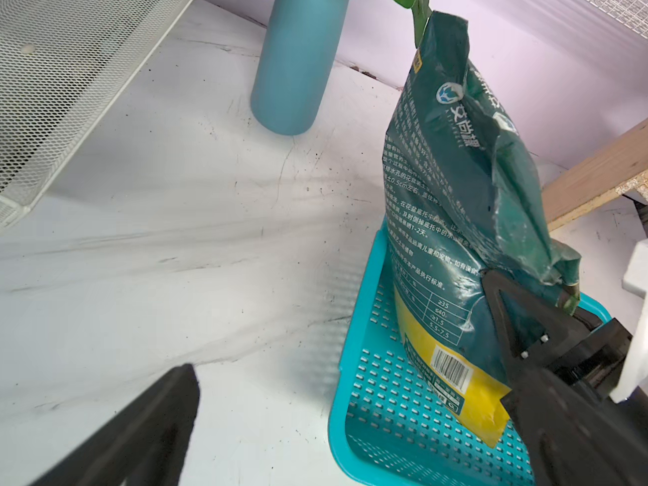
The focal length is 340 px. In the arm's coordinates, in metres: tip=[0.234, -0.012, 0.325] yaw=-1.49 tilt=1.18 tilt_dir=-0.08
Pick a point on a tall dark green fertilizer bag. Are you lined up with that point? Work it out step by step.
Tall dark green fertilizer bag: pixel (462, 185)
Going straight down, the gripper lands at: (249, 456)
Offset right in the picture ≈ 0.093 m
Offset up in the picture ≈ 0.138 m
Picture right, in the arm's axes = (cos(yaw), sin(yaw)) = (cos(-1.49), sin(-1.49)) = (0.081, -0.997)
Picture up, in the arm's axes = (-sin(yaw), cos(yaw)) = (0.997, 0.081)
Move = offset right * picture right + offset up * picture up = 0.093 * (0.081, -0.997) + 0.138 * (0.997, 0.081) = (0.145, -0.082) m
Goal = tip + move = (0.234, -0.012) + (0.145, -0.082) = (0.379, -0.094) m
Distance to move = sqrt(0.145^2 + (-0.082)^2) = 0.167 m
Lined up (within 0.02 m)? 0.167 >= 0.02, so no
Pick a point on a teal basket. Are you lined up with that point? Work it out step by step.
Teal basket: pixel (402, 446)
Going straight down, the gripper lands at: (249, 456)
Offset right in the picture ≈ 0.153 m
Offset up in the picture ≈ 0.010 m
Picture right, in the arm's axes = (cos(yaw), sin(yaw)) = (cos(-1.49), sin(-1.49)) = (0.081, -0.997)
Picture up, in the arm's axes = (-sin(yaw), cos(yaw)) = (0.997, 0.081)
Move = offset right * picture right + offset up * picture up = 0.153 * (0.081, -0.997) + 0.010 * (0.997, 0.081) = (0.022, -0.152) m
Goal = tip + move = (0.234, -0.012) + (0.022, -0.152) = (0.256, -0.164) m
Distance to move = sqrt(0.022^2 + (-0.152)^2) = 0.154 m
Lined up (within 0.02 m)? 0.154 >= 0.02, so no
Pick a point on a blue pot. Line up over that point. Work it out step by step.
Blue pot: pixel (306, 21)
Going straight down, the gripper lands at: (249, 456)
Offset right in the picture ≈ -0.037 m (measured parallel to the ground, though from here the point appears right of the landing spot)
Offset up in the picture ≈ 0.342 m
Picture right, in the arm's axes = (cos(yaw), sin(yaw)) = (cos(-1.49), sin(-1.49)) = (0.081, -0.997)
Picture up, in the arm's axes = (-sin(yaw), cos(yaw)) = (0.997, 0.081)
Move = offset right * picture right + offset up * picture up = -0.037 * (0.081, -0.997) + 0.342 * (0.997, 0.081) = (0.338, 0.065) m
Goal = tip + move = (0.234, -0.012) + (0.338, 0.065) = (0.572, 0.053) m
Distance to move = sqrt(0.338^2 + 0.065^2) = 0.344 m
Already lined up (within 0.02 m)? 0.344 >= 0.02, so no
